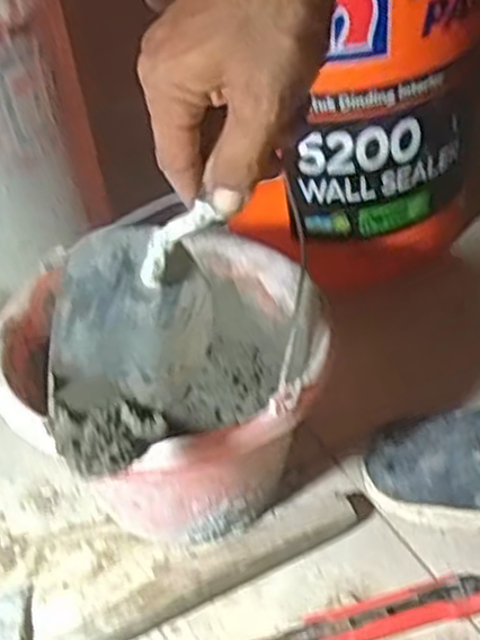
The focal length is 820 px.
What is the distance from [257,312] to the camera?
0.683 m

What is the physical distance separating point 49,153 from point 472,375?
40.9 cm

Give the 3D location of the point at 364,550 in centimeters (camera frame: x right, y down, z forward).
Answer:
(9.9, 18.2, 62.5)

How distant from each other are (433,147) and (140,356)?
431 millimetres

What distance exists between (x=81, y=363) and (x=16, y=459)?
331mm

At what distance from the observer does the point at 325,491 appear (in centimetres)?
65.5

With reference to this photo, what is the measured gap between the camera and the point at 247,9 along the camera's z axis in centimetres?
37.8

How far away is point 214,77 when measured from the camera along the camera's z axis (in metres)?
0.393

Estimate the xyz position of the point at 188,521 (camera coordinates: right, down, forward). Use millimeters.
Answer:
(-39, 154, 610)

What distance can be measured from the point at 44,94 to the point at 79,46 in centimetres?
43.5

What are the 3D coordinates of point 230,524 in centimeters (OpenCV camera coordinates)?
(-0.8, 16.1, 63.0)

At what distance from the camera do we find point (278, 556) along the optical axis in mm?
604

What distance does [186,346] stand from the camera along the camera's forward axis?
48.6 cm

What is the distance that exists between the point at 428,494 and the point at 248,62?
36.2 centimetres

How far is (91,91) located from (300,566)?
28.97 inches

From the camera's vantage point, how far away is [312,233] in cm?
81.1

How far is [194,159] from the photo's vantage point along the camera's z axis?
1.423 feet

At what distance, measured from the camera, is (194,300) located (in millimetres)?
491
